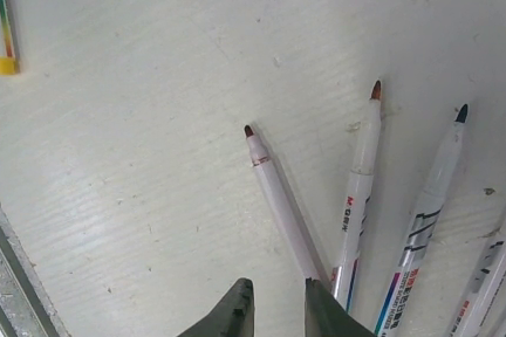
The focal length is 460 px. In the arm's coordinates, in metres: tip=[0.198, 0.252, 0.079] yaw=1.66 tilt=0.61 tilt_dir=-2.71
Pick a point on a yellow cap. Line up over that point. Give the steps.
Yellow cap: at (5, 67)
Going straight down, the gripper lands at: (312, 234)
Offset right in the image ~ -0.141 m
Offset up in the image ~ 0.073 m
Image right, in the arm's axes = (cos(yaw), sin(yaw)) = (cos(1.66), sin(1.66)) = (-0.089, 0.996)
Image up, in the arm's axes = (-sin(yaw), cos(yaw)) = (-0.996, -0.089)
Move = offset right * image right + offset up * image up = -0.141 * (-0.089, 0.996) + 0.073 * (-0.996, -0.089) = (-0.060, -0.147) m
Goal = tip + move = (0.198, 0.252) + (-0.060, -0.147) = (0.138, 0.105) m
Length of the move = sqrt((-0.060)**2 + (-0.147)**2) = 0.159 m
Lined up before moving (within 0.02 m)? 0.159 >= 0.02, so no
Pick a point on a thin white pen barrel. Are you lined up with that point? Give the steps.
Thin white pen barrel: at (501, 249)
Going straight down, the gripper lands at: (312, 234)
Offset right in the image ~ 0.078 m
Offset up in the image ~ 0.001 m
Image right, in the arm's axes = (cos(yaw), sin(yaw)) = (cos(1.66), sin(1.66)) = (-0.089, 0.996)
Image up, in the arm's axes = (-sin(yaw), cos(yaw)) = (-0.996, -0.089)
Move = offset right * image right + offset up * image up = 0.078 * (-0.089, 0.996) + 0.001 * (-0.996, -0.089) = (-0.008, 0.078) m
Goal = tip + move = (0.198, 0.252) + (-0.008, 0.078) = (0.190, 0.330) m
Length of the move = sqrt((-0.008)**2 + 0.078**2) = 0.078 m
Lined up (within 0.02 m)? 0.078 >= 0.02, so no
